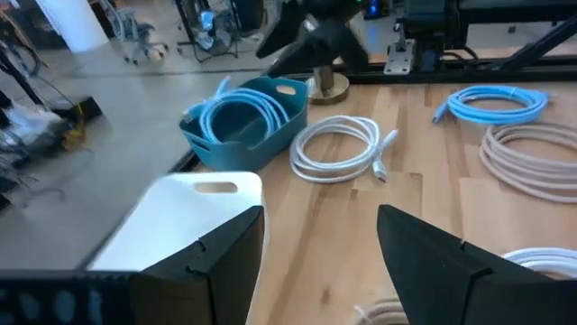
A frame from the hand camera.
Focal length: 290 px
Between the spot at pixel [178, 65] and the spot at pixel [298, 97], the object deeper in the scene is the spot at pixel [178, 65].
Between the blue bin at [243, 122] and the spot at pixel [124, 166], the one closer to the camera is the blue bin at [243, 122].
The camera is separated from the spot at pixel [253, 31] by 3.7 meters.
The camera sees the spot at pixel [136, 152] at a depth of 2.3 meters.
